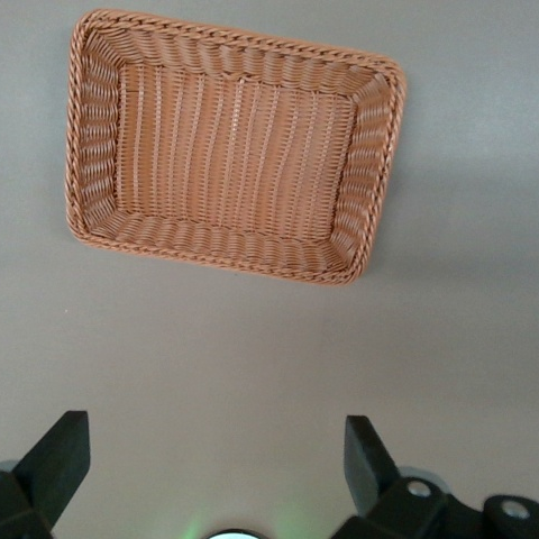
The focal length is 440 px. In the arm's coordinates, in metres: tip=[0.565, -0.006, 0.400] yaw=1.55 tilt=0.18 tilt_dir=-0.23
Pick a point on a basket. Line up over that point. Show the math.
Basket: at (230, 148)
Spot straight below the gripper: (247, 244)
Offset right in the image ≈ -0.018 m
Offset up in the image ≈ 0.113 m
Image right, in the arm's axes = (cos(yaw), sin(yaw)) = (cos(1.55), sin(1.55)) = (0.021, 1.000)
Image up, in the arm's axes = (-sin(yaw), cos(yaw)) = (-1.000, 0.021)
Move = offset right × image right + offset up × image up = -0.018 × (0.021, 1.000) + 0.113 × (-1.000, 0.021) = (-0.113, -0.016) m
Target = tip + move = (0.565, -0.006) + (-0.113, -0.016) = (0.452, -0.022) m
Distance to move = √((-0.113)² + (-0.016)²) = 0.114 m
Lined up already (within 0.02 m)? 0.114 ≥ 0.02, so no
